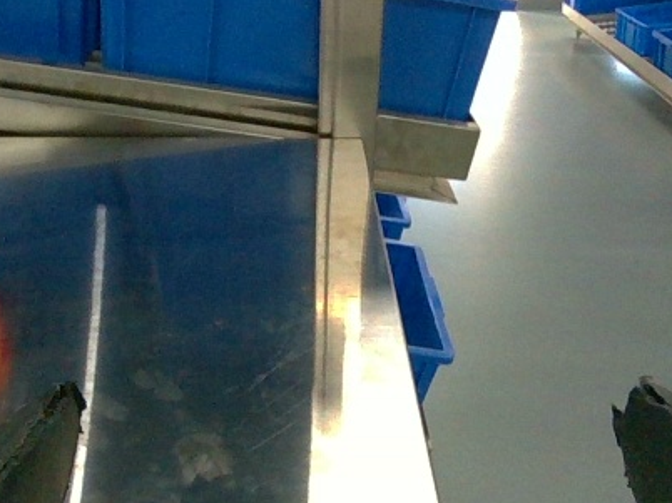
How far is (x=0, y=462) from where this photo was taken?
7.9 cm

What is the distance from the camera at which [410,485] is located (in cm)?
34.7

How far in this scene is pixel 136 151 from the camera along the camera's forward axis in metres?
0.721

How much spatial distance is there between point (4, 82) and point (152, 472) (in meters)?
0.603

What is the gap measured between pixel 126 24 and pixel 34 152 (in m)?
0.190

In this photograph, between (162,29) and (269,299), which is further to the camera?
(162,29)

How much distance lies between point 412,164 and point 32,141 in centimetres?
45.0

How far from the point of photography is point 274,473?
13.69 inches

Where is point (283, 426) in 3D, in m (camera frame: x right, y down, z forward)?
(-0.030, 0.099, 0.377)

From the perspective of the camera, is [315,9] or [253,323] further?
[315,9]

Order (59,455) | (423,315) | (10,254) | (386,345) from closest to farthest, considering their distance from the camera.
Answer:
(59,455), (386,345), (10,254), (423,315)

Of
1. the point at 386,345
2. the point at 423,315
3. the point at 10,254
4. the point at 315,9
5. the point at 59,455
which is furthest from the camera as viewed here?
the point at 423,315

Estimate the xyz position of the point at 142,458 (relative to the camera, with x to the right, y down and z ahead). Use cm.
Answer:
(-10.4, 11.1, 35.1)

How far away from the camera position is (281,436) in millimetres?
371

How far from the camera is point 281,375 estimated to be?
1.366ft

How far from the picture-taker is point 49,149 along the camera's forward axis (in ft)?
2.354

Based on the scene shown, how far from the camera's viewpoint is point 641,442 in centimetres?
9.7

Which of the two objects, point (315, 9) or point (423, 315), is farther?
point (423, 315)

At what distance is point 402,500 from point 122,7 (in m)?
0.649

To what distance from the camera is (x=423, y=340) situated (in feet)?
3.896

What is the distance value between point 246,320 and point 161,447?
0.126 m

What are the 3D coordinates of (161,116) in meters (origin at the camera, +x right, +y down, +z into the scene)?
(-0.206, -0.159, 0.771)

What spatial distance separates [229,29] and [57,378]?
0.506 meters
